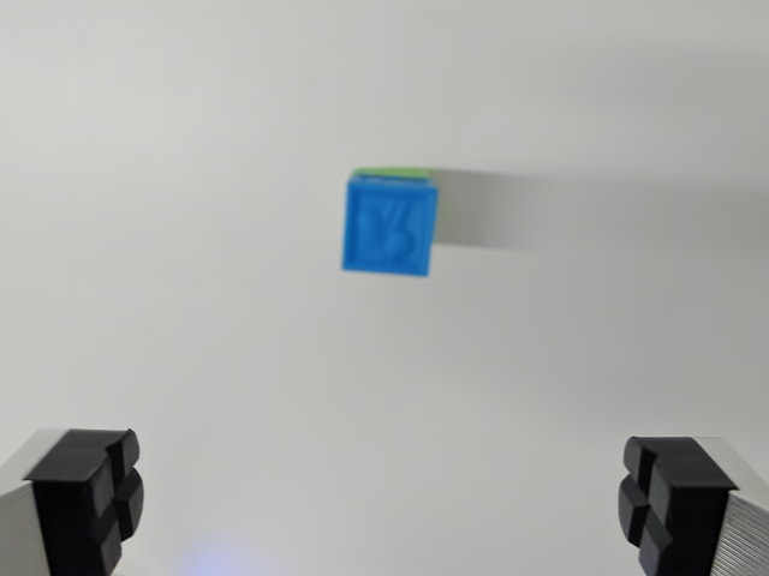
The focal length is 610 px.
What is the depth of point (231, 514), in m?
0.532
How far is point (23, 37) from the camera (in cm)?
42.7
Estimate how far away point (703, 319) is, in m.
0.480
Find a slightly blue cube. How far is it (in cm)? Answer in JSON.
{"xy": [391, 209], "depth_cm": 35.8}
